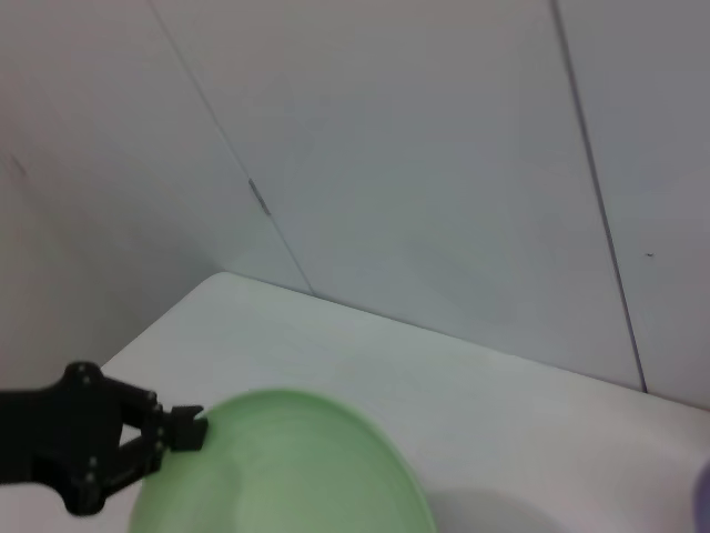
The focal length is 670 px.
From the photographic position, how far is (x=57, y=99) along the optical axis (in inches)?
34.22

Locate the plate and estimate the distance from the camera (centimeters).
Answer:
(290, 472), 40.5 centimeters

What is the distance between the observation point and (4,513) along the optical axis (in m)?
0.684

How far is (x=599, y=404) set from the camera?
51.4cm

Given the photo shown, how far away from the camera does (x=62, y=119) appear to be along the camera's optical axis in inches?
35.69

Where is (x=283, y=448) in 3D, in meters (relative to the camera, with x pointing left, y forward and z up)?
(0.048, 0.407, -0.109)

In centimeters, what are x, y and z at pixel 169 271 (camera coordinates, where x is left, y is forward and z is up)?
(30.9, 107.6, -0.6)

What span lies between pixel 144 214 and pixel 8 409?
2.197 ft

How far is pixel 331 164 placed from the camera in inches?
22.36

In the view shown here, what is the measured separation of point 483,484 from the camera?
0.497 meters

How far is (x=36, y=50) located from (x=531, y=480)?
726 mm

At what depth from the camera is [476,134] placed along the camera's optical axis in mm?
436

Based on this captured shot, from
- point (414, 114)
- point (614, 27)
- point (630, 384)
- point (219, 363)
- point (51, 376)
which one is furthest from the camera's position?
point (51, 376)

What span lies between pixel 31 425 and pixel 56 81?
24.70 inches

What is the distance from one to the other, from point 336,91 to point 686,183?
250 mm

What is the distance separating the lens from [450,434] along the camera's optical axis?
0.546 m

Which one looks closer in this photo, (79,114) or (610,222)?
(610,222)

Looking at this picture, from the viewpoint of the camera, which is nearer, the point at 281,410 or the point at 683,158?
the point at 683,158
